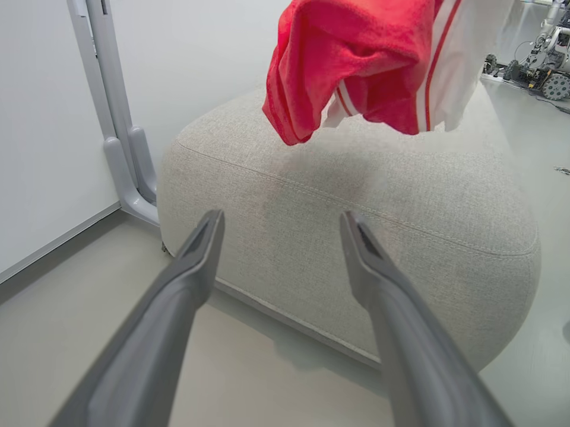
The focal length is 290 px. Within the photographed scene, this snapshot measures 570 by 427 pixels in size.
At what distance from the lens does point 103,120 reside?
0.579 m

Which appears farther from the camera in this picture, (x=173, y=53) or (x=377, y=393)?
(x=173, y=53)

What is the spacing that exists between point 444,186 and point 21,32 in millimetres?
651

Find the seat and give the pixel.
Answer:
[368,226]

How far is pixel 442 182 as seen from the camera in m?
0.366

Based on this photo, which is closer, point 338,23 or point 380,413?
point 338,23

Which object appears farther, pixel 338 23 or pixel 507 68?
pixel 507 68

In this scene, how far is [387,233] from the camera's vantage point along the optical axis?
0.338 m

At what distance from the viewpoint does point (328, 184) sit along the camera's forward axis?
1.199ft

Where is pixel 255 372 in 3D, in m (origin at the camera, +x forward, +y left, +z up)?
(0.498, 0.051, -0.271)

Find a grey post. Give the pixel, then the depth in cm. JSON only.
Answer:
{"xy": [122, 149], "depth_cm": 62.9}

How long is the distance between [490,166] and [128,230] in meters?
0.752

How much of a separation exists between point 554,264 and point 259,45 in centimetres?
112.6

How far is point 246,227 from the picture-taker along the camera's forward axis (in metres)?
0.399

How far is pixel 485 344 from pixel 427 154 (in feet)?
0.818

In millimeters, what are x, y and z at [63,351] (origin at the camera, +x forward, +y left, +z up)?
(476, 379, -238)

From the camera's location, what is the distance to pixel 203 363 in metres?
0.497

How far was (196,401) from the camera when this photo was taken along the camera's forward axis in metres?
0.451

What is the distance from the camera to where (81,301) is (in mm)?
550
